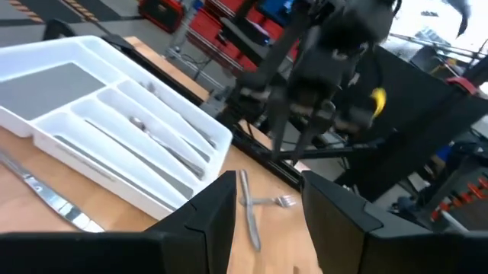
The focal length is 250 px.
Question: so is the spoon at column 134, row 120 left of the tool tip or what
Answer: yep

Question: Starting from the current fingertip position, how should the arm move in the gripper frame to reach the knife at column 65, row 208? Use centimetres.
Answer: The knife at column 65, row 208 is 24.2 centimeters left, 13.5 centimeters down and 16.7 centimeters forward.

Question: If we only count the gripper's forward direction, how far is the spoon at column 134, row 120 from the fingertips? Use centimetres.
Answer: Roughly 33.8 centimeters.

